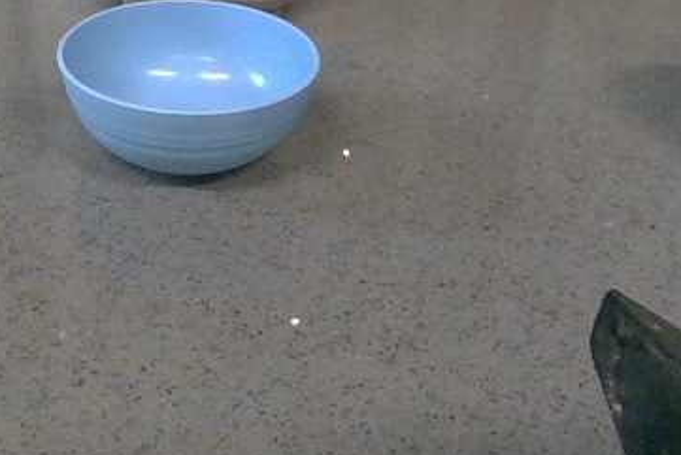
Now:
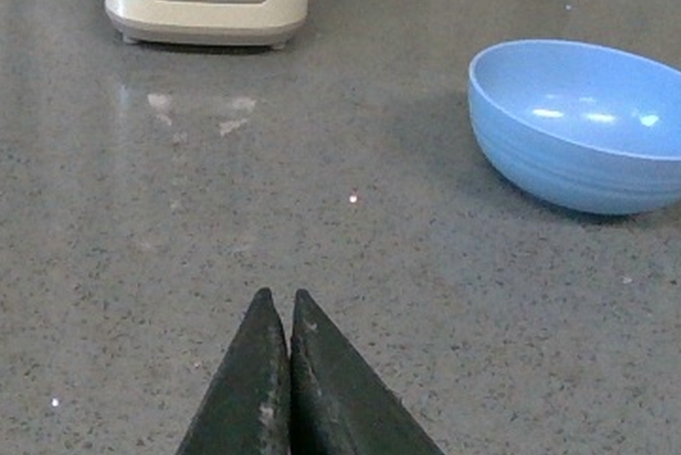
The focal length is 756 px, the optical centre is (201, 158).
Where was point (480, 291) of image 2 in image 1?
[467, 235]
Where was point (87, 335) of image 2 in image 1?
[92, 274]
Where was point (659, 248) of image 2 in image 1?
[640, 196]
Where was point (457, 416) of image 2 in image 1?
[443, 345]
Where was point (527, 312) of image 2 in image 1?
[511, 254]
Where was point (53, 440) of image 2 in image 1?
[61, 367]
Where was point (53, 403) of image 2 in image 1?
[60, 334]
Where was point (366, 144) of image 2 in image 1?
[360, 103]
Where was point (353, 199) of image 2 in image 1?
[346, 152]
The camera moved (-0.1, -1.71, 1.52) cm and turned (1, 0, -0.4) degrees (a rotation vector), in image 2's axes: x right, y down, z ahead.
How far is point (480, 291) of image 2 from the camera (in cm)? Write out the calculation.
In image 1: (467, 235)
Lens distortion: small
With the camera's turn undone = (467, 235) rotated by (-1, 0, 0.4) degrees = (467, 250)
Disparity in y = 250 - 291 = -41 px
Pixels from centre = 250 - 158 = 92 px
Depth = (focal length * move down - pixels from centre * move ahead) / disparity = (756 * (-1.71) - 92 * 1.52) / (-41) = (-1292.76 - 139.84) / (-41) = -1432.6 / (-41) = 34.9 cm
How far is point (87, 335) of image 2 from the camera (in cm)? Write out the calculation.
In image 1: (92, 274)
Lens distortion: small
With the camera's turn undone = (92, 274) rotated by (-1, 0, 0.4) degrees = (91, 287)
Disparity in y = 287 - 335 = -48 px
Pixels from centre = 287 - 158 = 129 px
Depth = (focal length * move down - pixels from centre * move ahead) / disparity = (756 * (-1.71) - 129 * 1.52) / (-48) = (-1292.76 - 196.08) / (-48) = -1488.84 / (-48) = 31.0 cm
